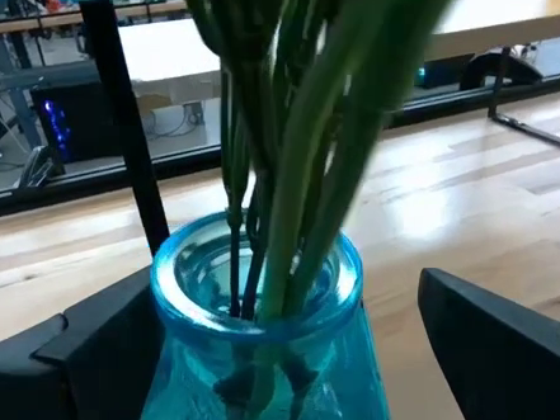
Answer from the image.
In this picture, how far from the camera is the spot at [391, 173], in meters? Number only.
0.390
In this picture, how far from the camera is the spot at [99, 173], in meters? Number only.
0.399
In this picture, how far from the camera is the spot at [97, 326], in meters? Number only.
0.068
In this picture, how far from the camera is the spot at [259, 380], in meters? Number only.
0.088
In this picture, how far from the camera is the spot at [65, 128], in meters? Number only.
2.521
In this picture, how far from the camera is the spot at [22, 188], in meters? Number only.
0.366
